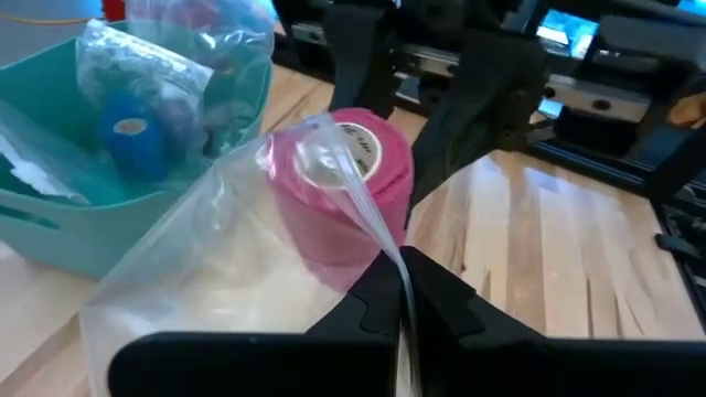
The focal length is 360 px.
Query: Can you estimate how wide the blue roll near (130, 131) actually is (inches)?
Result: 2.2 in
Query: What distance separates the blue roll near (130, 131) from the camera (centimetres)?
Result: 35.5 cm
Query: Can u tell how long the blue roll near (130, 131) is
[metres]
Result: 0.095 m
